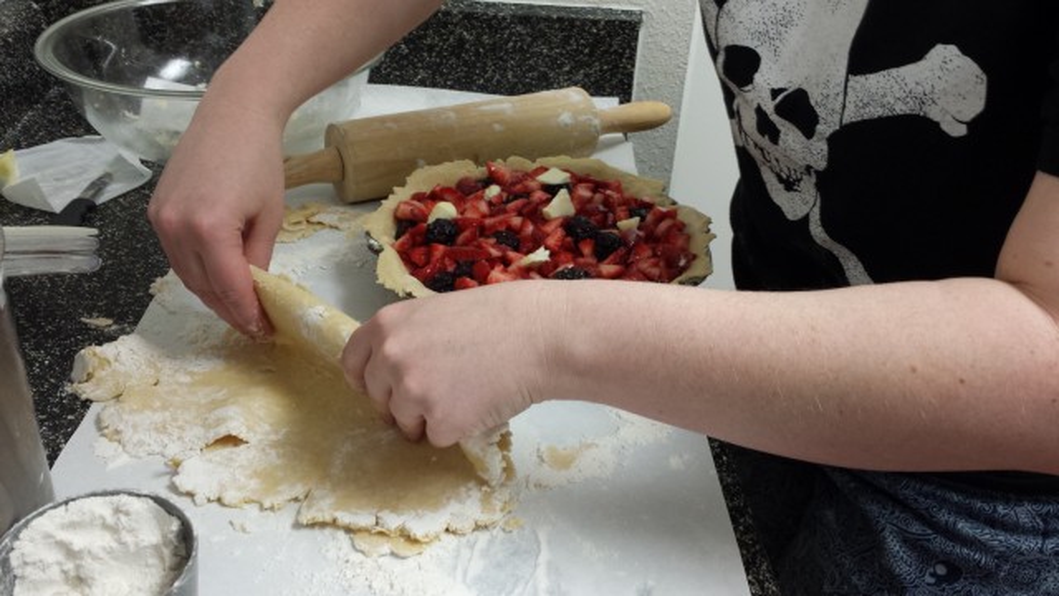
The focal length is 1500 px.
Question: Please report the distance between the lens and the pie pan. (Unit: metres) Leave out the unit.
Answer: 1.189

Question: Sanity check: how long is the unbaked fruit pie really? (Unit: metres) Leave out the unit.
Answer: 0.257

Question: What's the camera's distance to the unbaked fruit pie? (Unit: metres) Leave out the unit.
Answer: 1.118

